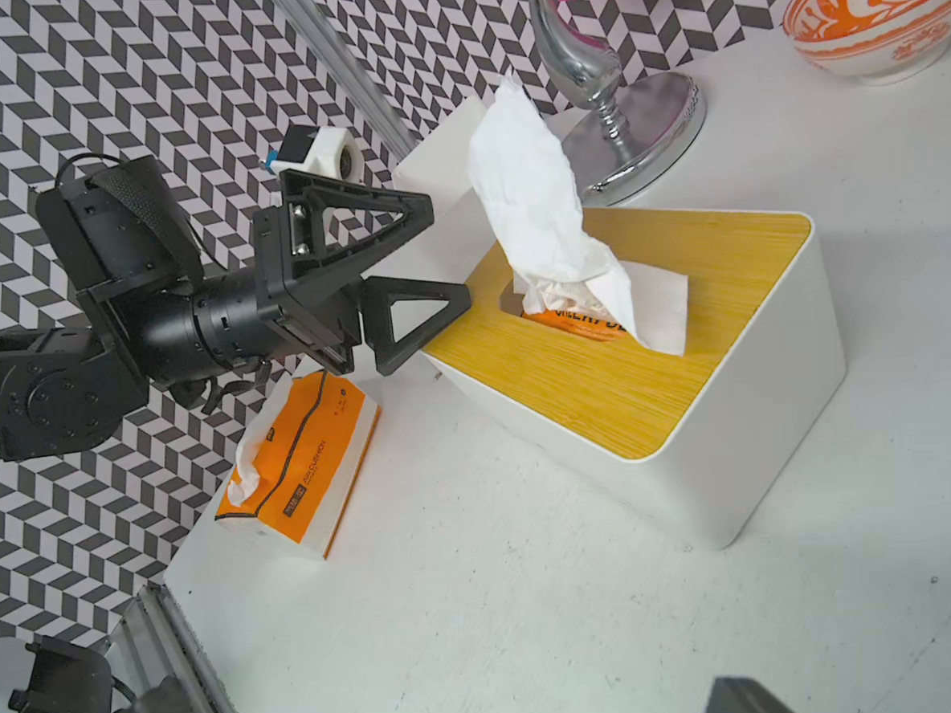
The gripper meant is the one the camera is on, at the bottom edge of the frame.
- lateral gap from the gripper to the box located at (730, 424): 13 centimeters to the right.
